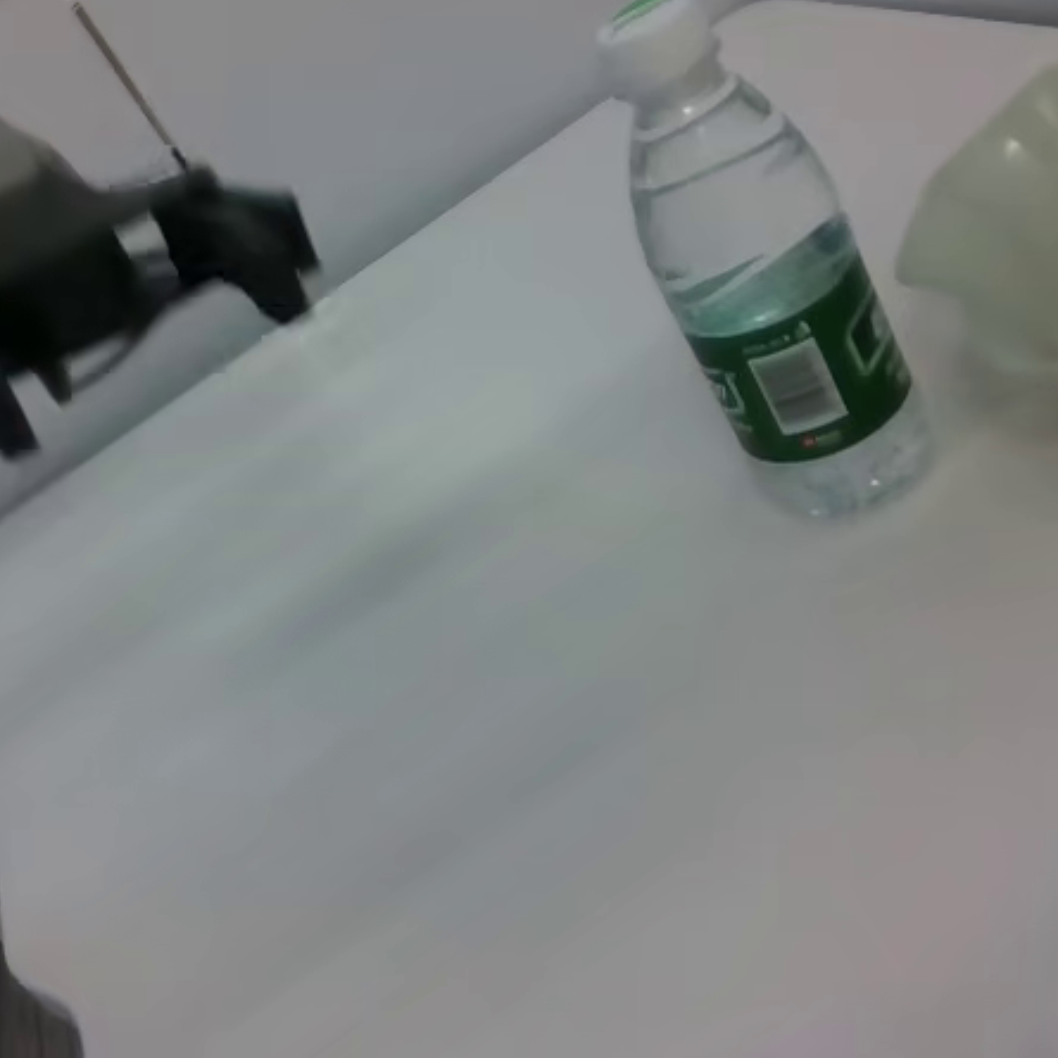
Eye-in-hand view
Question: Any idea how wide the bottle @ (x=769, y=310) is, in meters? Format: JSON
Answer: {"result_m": 0.059}

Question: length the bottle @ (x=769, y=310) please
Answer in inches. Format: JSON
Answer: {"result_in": 7.1}

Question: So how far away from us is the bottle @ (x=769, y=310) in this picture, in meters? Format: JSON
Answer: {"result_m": 0.439}

